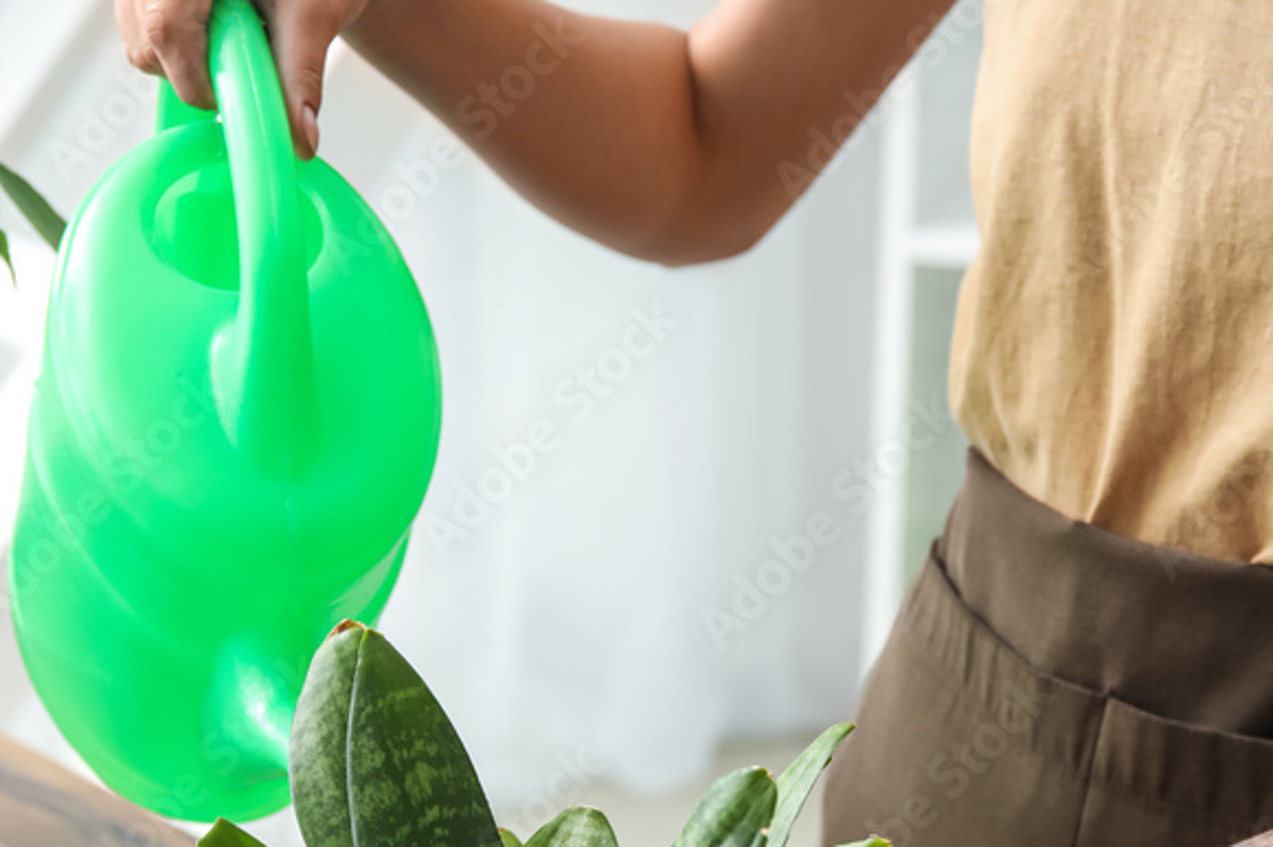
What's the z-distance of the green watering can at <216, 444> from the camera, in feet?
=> 3.2 ft
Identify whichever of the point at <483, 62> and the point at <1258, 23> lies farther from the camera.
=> the point at <483, 62>
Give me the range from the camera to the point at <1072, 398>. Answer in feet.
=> 4.2 ft
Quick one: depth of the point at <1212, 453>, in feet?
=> 4.0 ft
